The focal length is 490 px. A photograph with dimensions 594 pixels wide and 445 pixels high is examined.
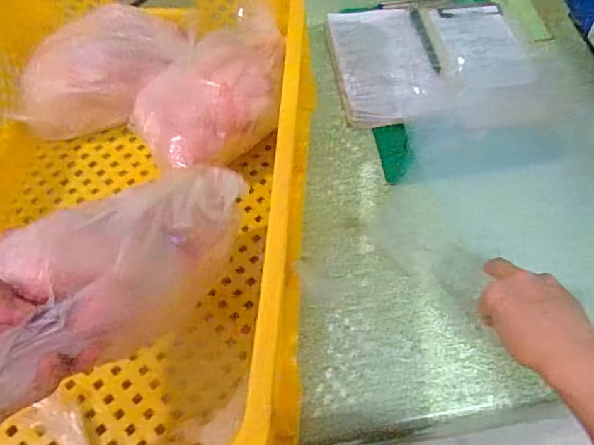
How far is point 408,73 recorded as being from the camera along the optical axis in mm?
609

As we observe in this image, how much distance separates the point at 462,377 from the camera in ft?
1.424

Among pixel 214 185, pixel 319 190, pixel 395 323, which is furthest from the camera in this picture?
pixel 319 190

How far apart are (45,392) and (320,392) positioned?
218 millimetres

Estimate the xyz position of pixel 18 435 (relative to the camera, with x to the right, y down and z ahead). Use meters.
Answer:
(-0.227, 0.177, 0.444)

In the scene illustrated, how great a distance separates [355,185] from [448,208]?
108 mm

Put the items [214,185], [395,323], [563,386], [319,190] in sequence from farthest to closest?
[319,190], [395,323], [214,185], [563,386]

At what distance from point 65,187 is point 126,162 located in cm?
6.8

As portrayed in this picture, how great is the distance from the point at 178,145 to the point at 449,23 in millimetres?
406

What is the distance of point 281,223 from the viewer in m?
0.351

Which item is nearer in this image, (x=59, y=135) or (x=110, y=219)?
(x=110, y=219)

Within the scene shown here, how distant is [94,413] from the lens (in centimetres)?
44.8

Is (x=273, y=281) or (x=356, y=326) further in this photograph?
(x=356, y=326)

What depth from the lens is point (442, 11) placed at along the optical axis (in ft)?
2.187

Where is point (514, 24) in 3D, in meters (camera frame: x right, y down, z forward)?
(0.307, -0.281, 0.653)

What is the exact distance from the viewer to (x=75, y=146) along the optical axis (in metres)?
0.613

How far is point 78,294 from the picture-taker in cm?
32.0

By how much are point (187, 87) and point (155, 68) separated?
4.9 cm

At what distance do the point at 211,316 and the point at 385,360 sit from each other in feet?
0.561

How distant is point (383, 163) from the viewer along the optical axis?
566 mm

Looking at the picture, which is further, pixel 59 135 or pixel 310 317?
pixel 59 135

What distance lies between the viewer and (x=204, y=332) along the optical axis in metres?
0.480

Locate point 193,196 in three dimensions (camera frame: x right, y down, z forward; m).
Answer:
(-0.075, -0.019, 0.378)
